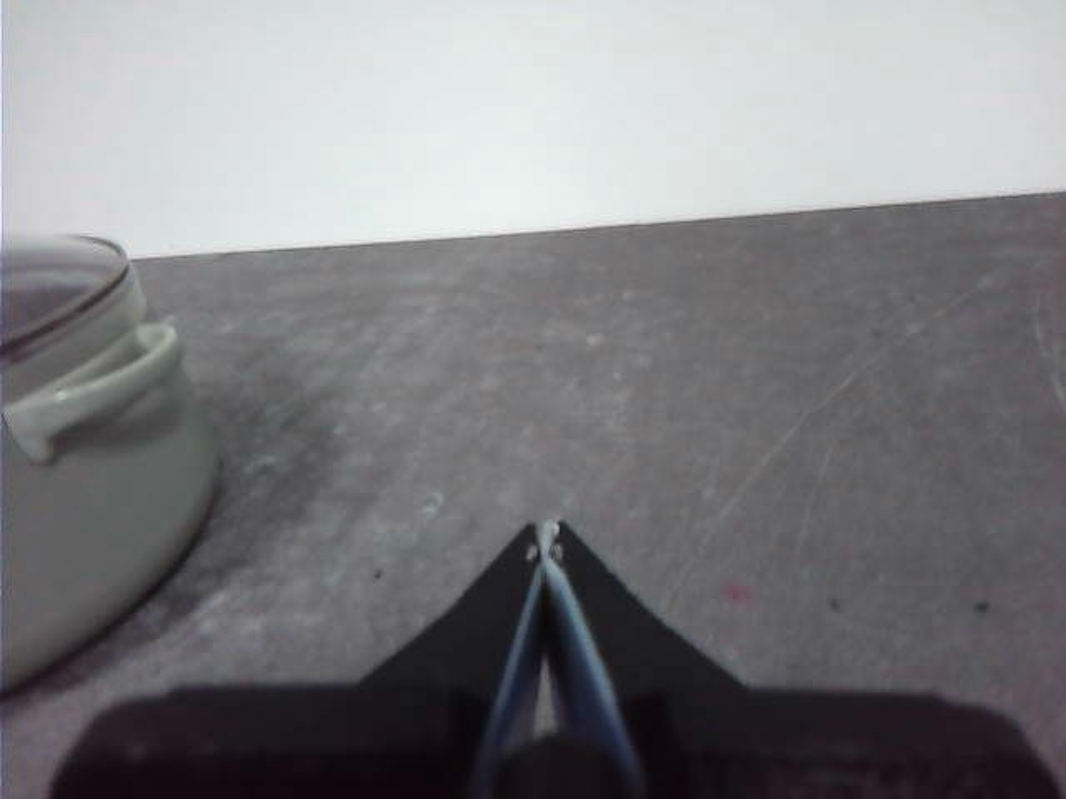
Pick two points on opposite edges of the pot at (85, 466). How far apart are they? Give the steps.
Real size ≈ 18.4 cm
Opposite edges: (109, 242), (109, 623)
Apparent size = 623 - 242 = 381 px
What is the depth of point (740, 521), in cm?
34.5
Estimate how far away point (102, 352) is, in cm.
30.5
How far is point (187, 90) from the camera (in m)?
0.785
